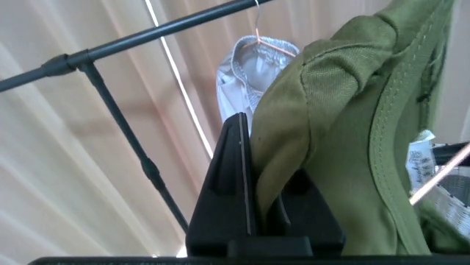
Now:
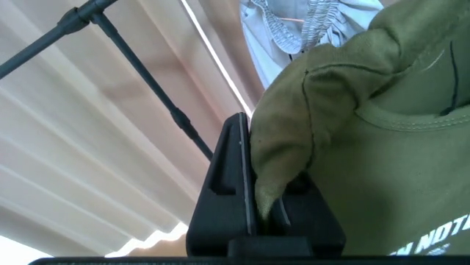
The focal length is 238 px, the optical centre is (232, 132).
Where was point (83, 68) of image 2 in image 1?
[52, 102]
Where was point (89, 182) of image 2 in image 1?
[26, 221]
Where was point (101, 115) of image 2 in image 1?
[61, 151]
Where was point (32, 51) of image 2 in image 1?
[2, 83]
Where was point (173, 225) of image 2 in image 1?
out of view
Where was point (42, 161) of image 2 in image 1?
out of view
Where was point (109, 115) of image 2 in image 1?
[70, 152]
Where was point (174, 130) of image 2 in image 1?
[137, 173]
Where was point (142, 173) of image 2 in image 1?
[93, 214]
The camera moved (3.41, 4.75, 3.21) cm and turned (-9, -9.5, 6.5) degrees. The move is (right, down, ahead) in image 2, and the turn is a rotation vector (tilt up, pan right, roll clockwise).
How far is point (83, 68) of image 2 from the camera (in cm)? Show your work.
In image 1: (52, 102)
Lens distortion: small
Corrected for the turn = (52, 102) rotated by (9, 9.5, -6.5) degrees = (100, 85)
Parallax in x = 100 - 83 = 17 px
Pixels from centre = 100 - 232 = -132 px
Depth = (focal length · move right - pixels from centre · move ahead) / parallax = (238 · 3.41 - (-132) · 3.21) / 17 = (811.58 - (-423.72)) / 17 = 1235.3 / 17 = 72.7 cm
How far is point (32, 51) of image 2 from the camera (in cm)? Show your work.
In image 1: (2, 83)
Lens distortion: small
Corrected for the turn = (2, 83) rotated by (9, 9.5, -6.5) degrees = (57, 74)
Parallax in x = 57 - 32 = 25 px
Pixels from centre = 57 - 232 = -175 px
Depth = (focal length · move right - pixels from centre · move ahead) / parallax = (238 · 3.41 - (-175) · 3.21) / 25 = (811.58 - (-561.75)) / 25 = 1373.33 / 25 = 54.9 cm
